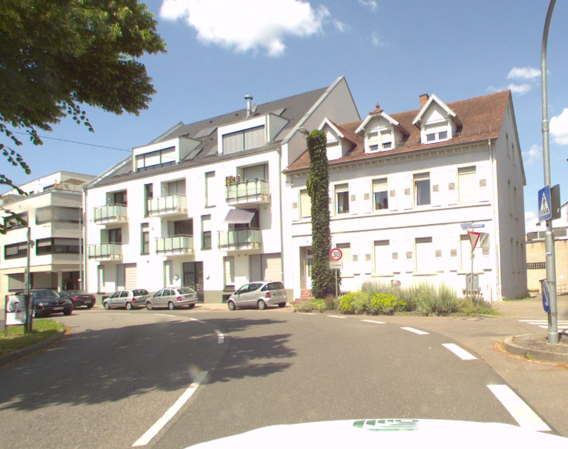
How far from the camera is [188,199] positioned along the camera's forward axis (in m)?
33.2

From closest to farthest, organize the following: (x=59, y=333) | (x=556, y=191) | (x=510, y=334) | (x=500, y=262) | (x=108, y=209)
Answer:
1. (x=556, y=191)
2. (x=510, y=334)
3. (x=59, y=333)
4. (x=500, y=262)
5. (x=108, y=209)

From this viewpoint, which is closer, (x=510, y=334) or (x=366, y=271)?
(x=510, y=334)

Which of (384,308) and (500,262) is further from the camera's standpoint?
(500,262)

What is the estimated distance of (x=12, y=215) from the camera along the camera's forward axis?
1144 cm

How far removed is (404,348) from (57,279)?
44.4 metres

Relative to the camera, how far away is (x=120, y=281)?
38.0m

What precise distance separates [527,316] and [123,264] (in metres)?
32.8

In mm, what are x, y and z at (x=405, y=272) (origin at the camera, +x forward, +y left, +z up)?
(22116, -6875, -2611)

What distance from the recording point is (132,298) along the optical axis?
3128cm

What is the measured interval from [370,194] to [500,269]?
28.4ft

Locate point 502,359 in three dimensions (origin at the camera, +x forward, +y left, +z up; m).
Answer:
(5.79, -3.48, -2.12)

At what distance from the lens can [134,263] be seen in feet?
120

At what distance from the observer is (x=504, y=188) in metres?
21.5

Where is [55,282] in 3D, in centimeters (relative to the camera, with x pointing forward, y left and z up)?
(4997, 2334, -642)

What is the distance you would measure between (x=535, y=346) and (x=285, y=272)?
21.4 metres

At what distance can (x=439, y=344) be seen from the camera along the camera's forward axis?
24.6 ft

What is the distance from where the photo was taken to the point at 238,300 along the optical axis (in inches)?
968

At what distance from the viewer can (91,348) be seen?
1074 cm

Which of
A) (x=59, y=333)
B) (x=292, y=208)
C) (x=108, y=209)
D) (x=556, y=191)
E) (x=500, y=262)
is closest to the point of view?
(x=556, y=191)

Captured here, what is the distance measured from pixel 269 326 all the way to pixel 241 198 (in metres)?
16.7

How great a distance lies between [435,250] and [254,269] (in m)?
12.9

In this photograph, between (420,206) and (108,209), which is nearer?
(420,206)
